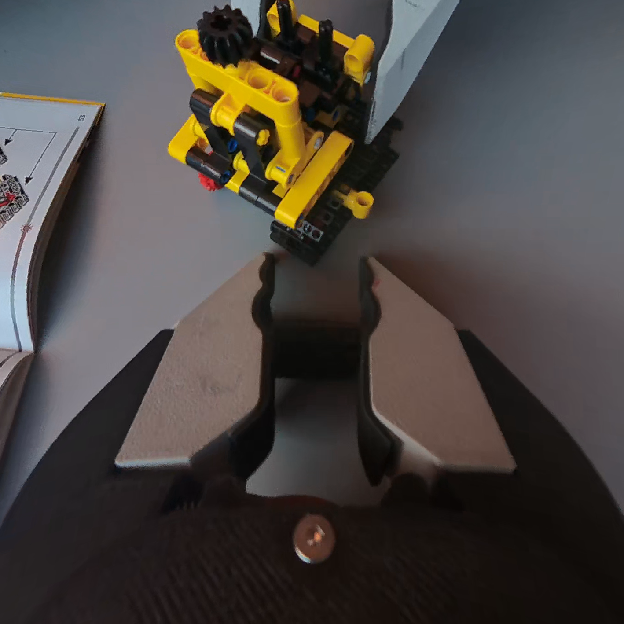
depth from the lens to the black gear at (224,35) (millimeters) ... 80
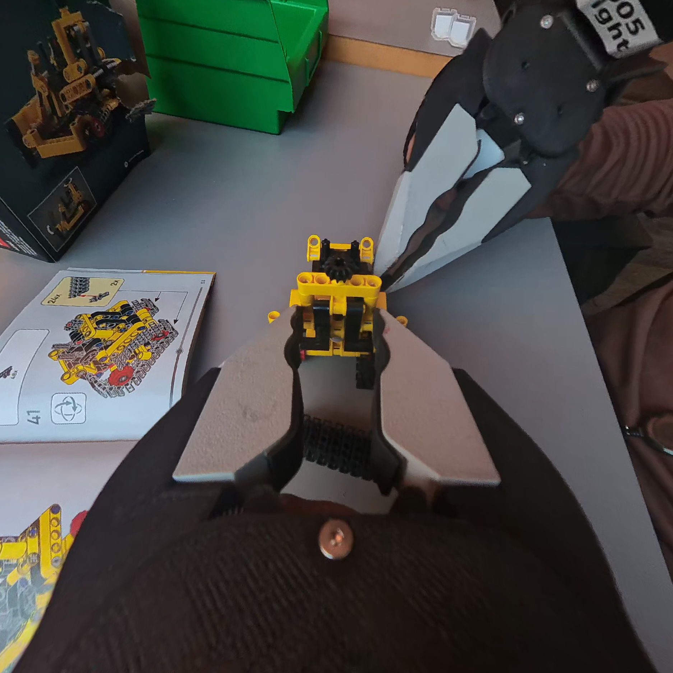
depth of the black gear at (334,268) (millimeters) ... 132
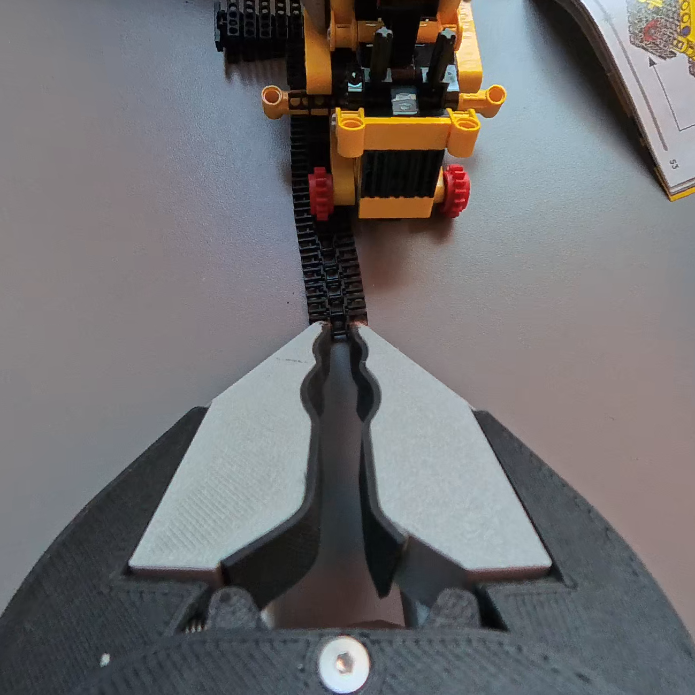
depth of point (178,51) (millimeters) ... 193
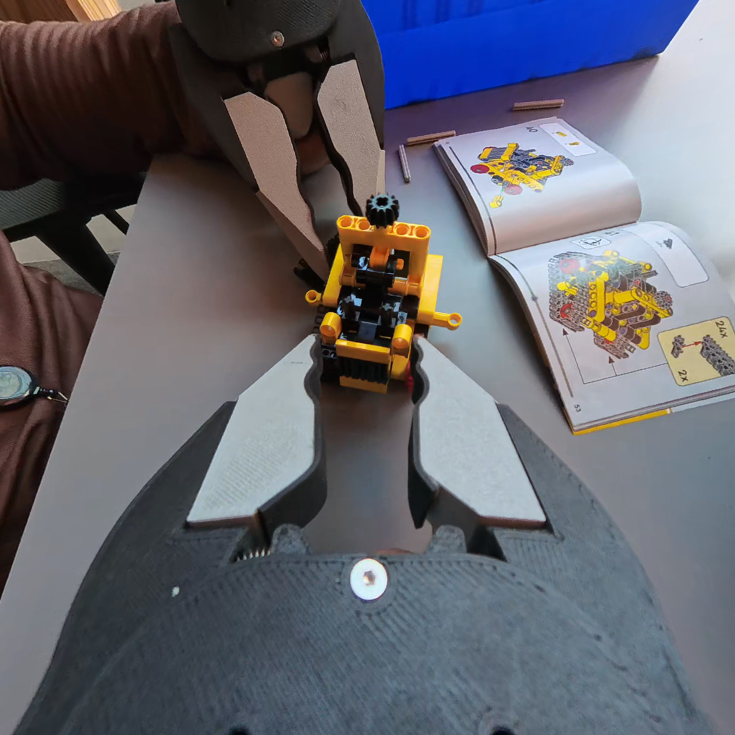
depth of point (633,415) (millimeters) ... 156
